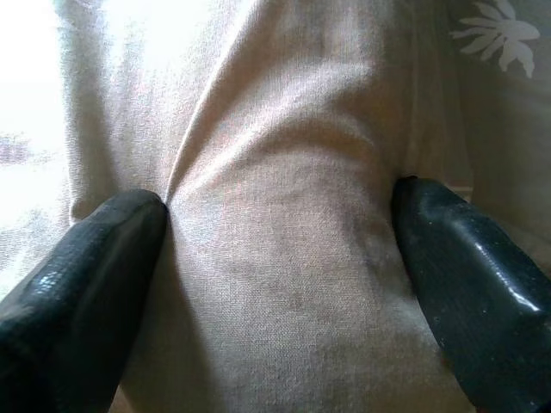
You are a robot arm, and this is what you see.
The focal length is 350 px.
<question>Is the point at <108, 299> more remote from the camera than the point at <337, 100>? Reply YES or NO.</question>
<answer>NO</answer>
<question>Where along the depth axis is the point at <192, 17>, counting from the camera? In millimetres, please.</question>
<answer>105</answer>
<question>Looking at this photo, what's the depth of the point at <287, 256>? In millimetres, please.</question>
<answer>79</answer>
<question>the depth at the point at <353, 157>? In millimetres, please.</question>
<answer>87</answer>
